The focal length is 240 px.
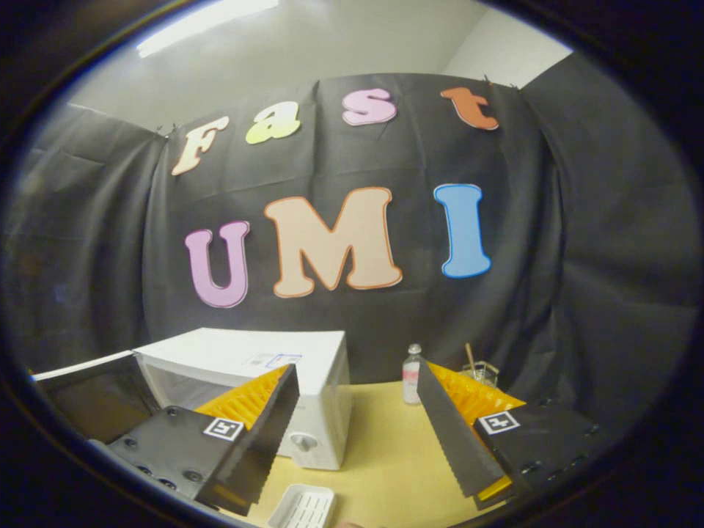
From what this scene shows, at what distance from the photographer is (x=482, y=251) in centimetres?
63.1

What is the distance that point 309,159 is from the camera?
0.685 meters

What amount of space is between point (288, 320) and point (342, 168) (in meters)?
0.548

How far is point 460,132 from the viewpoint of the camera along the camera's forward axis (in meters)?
0.653

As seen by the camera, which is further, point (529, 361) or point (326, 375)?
point (529, 361)

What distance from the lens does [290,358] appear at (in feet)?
1.204

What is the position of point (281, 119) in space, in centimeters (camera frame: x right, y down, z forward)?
(-27.2, -63.9, 72.2)

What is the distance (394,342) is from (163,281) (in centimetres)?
92.3

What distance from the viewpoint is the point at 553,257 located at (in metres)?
0.604

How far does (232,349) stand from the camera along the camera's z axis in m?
0.403

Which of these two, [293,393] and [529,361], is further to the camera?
[529,361]

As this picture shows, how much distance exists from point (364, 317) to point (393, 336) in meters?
0.107

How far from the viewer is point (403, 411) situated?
467 millimetres

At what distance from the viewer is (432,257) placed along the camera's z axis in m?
0.645

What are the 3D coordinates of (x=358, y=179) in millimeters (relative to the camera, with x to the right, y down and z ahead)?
(21, -289, 671)

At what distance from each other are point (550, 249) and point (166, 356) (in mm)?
1124

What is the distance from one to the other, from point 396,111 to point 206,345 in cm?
99.9

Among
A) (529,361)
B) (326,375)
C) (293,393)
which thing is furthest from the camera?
(529,361)

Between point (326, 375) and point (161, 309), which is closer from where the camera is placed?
point (326, 375)

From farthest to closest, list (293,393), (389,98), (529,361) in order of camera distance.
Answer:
(389,98) → (529,361) → (293,393)

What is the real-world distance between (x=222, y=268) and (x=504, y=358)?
1.028 meters

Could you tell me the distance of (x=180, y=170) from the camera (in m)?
0.763

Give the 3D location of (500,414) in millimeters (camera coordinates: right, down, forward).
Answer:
(59, 67, 60)
